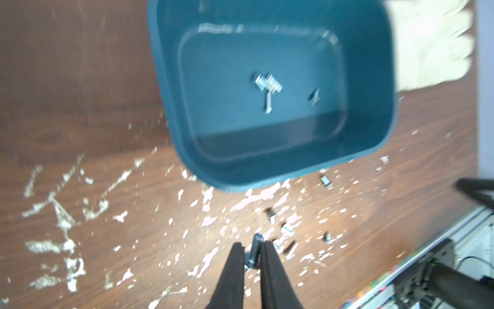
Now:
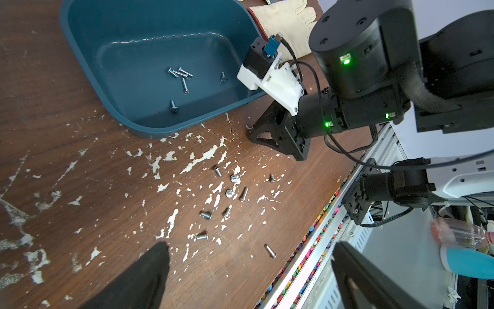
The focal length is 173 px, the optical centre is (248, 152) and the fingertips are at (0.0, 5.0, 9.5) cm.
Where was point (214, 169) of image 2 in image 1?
[268, 212]
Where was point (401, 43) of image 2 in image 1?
out of view
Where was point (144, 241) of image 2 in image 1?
[175, 275]
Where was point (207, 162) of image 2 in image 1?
[263, 202]
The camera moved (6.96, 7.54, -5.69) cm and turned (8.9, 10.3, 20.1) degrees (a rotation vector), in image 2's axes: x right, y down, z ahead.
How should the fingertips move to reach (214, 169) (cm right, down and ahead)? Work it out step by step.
Same point in image 1: (268, 212)
Lens distortion: small
Without the rotation = (268, 212) rotated by (-8.9, -10.3, -20.1) degrees = (263, 236)
Disparity in y = 236 - 169 = 67 px
Pixels from centre = 236 - 152 = 84 px
Depth = (focal length * move down - pixels from centre * move ahead) / disparity = (173 * 7.54 - 84 * (-5.69)) / 67 = (1304.42 - (-477.96)) / 67 = 1782.38 / 67 = 26.6 cm
Right of the camera ~ -5.2 cm
Down from the camera ~ 2.4 cm
Offset = (right, down, depth) - fingertips = (-5.2, 2.4, 26.6) - (0.0, 5.0, 9.5) = (-5.2, -2.6, 17.1) cm
Would the fingertips close on that exact spot? no
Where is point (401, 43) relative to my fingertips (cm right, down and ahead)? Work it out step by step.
Same point in image 1: out of view, so can't triangulate
Depth ~ 11.9 cm
Right of the camera ~ 10.5 cm
Down from the camera ~ -7.1 cm
Offset = (right, down, depth) - fingertips = (10.5, -7.1, 11.9) - (0.0, 5.0, 9.5) = (10.5, -12.1, 2.4) cm
Would the fingertips close on that exact spot? no
